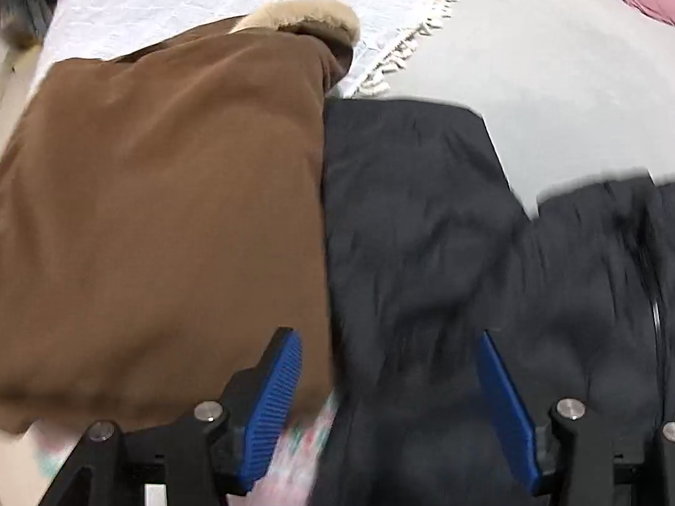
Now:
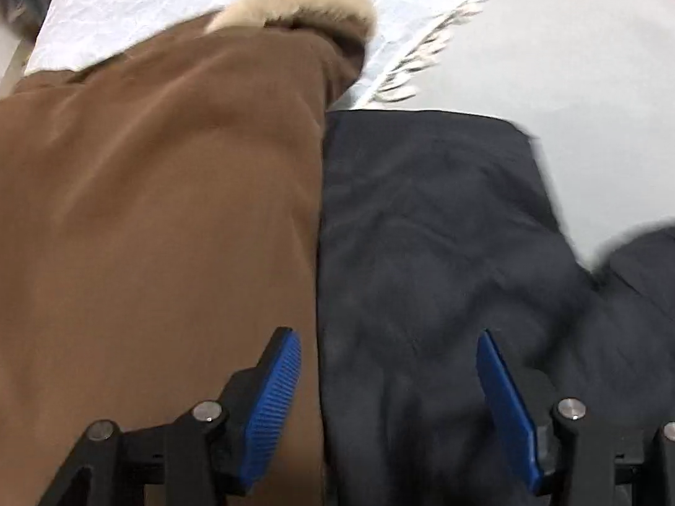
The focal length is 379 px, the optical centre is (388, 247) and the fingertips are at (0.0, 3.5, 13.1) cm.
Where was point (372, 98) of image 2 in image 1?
[356, 91]
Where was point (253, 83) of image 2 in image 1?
[273, 71]
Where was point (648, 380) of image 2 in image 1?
[591, 306]
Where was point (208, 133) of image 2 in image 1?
[239, 105]
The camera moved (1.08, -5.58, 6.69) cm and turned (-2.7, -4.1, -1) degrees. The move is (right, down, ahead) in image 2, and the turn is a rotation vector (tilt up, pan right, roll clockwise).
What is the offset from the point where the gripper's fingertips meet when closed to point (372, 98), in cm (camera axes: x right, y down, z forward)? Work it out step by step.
Match in image 1: (356, 91)
Lens distortion: too large to triangulate
Depth ≈ 31.6 cm
Right of the camera ≈ -1.4 cm
Down from the camera ≈ -13.2 cm
From the fingertips = (right, down, depth) - fingertips = (-1.4, -13.2, 31.6) - (0.0, 3.5, 13.1) = (-1.4, -16.7, 18.5) cm
Between the fingers? no
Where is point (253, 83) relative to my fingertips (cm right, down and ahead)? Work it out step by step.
Match in image 1: (273, 71)
Lens distortion: large, but it mostly cancels out here
Corrected for the turn = (273, 71) rotated by (2.7, 4.1, 1) degrees = (303, 51)
Shift in x = 303 - 253 = 50 px
Pixels from centre = 303 - 388 = -85 px
Depth = (focal length × move right - pixels from centre × move ahead) / shift = (379 × 1.08 - (-85) × 6.69) / 50 = (409.32 - (-568.65)) / 50 = 977.97 / 50 = 19.6 cm
Right of the camera ≈ -7.9 cm
Down from the camera ≈ -9.6 cm
From the fingertips = (right, down, depth) - fingertips = (-7.9, -9.6, 19.6) - (0.0, 3.5, 13.1) = (-7.9, -13.1, 6.5) cm
Between the fingers? no
